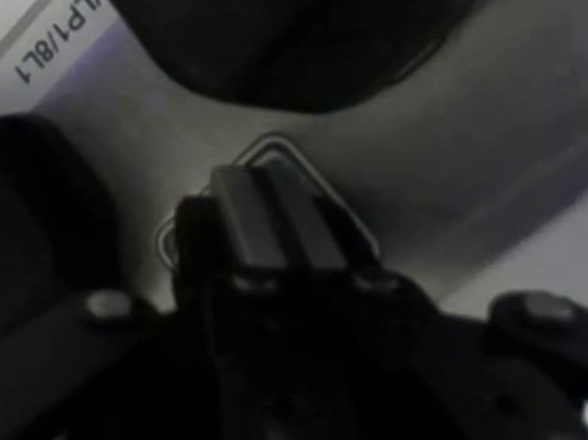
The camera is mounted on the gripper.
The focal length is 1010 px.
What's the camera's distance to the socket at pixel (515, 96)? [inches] around 6.5 inches
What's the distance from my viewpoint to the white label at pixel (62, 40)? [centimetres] around 18.4 centimetres
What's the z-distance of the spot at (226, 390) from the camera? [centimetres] around 10.1 centimetres
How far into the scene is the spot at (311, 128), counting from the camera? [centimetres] around 17.5 centimetres
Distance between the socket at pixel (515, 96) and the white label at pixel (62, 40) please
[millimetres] around 79 millimetres
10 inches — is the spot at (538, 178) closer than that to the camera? yes
